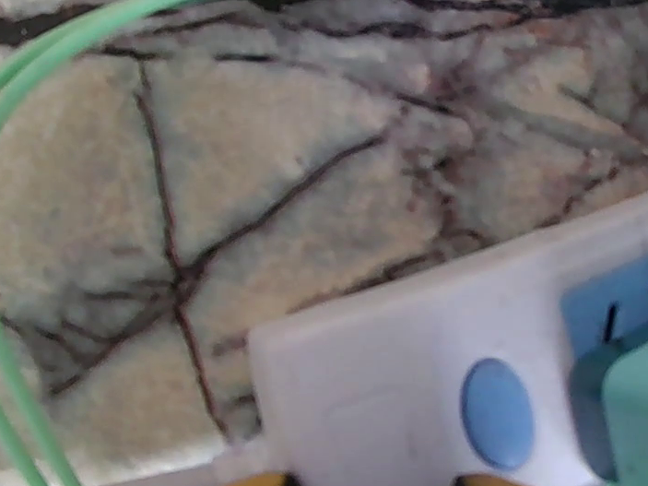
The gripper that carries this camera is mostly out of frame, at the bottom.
What forward distance along the gripper's axis separates the fingertips from the white power strip at (396, 339)?
=> 1.3 cm
Give the lateral move that would center the gripper on the white power strip at (396, 339).
=> 0.8 cm right
Looking at the wrist camera feed, what's the up/down separation between the white power strip at (396, 339) and the gripper's pointing line?
=> 1.9 cm up
